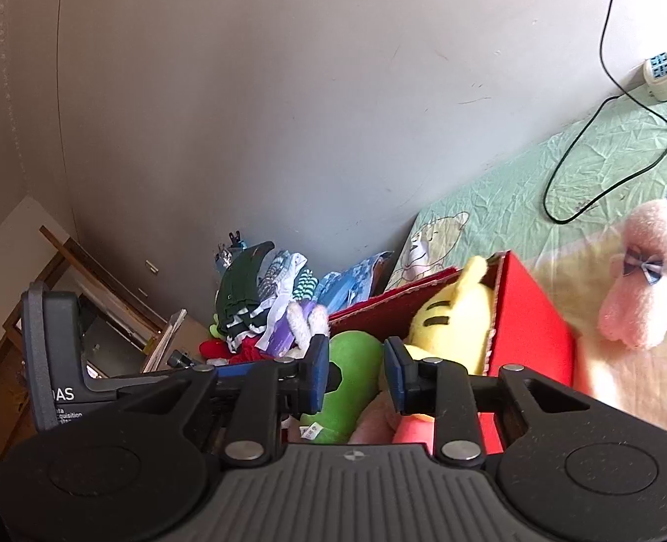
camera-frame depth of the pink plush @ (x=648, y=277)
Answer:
Its depth is about 0.203 meters.
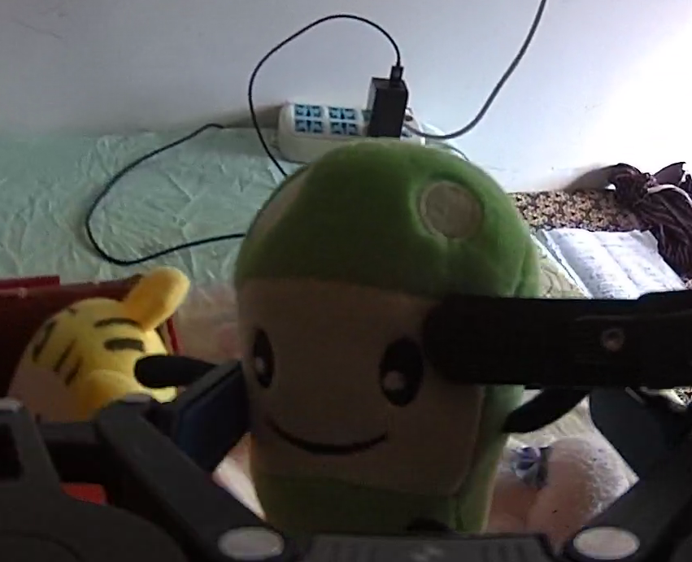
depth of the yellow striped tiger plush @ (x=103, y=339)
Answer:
Its depth is about 0.228 meters.
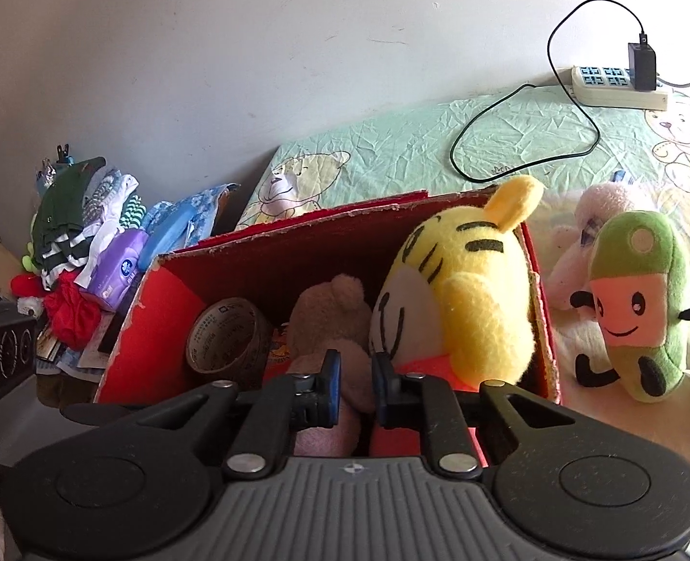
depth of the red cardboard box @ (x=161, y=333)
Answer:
Its depth is about 0.292 meters.
